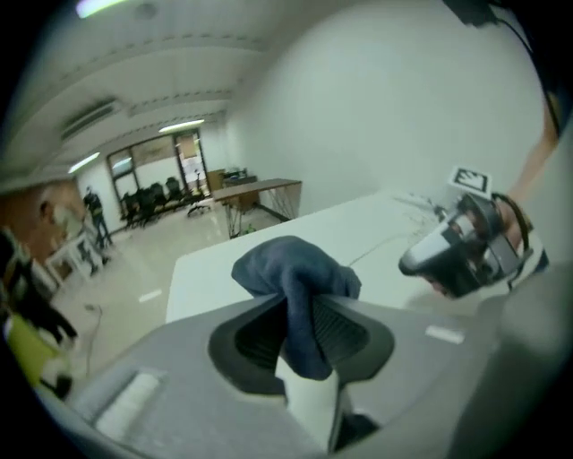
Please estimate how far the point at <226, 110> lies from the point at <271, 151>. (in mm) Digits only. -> 2888
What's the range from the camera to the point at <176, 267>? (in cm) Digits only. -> 29.3
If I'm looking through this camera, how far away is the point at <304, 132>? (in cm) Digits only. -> 124.8
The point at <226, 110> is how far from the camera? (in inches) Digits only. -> 114.4
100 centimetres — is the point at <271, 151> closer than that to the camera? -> no
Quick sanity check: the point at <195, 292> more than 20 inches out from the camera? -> no
